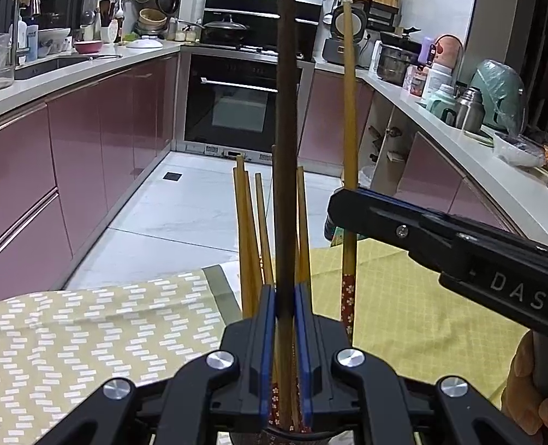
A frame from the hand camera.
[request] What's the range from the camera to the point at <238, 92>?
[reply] 2.15m from the camera.
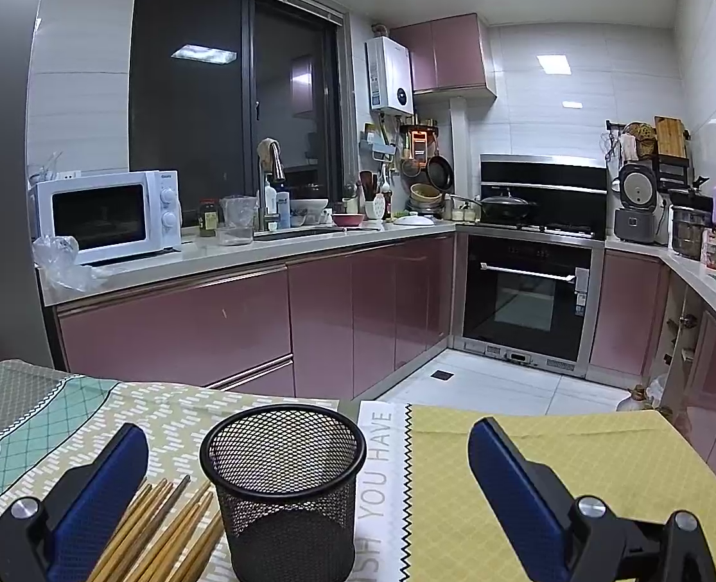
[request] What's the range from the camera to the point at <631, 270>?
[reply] 1.70m from the camera.
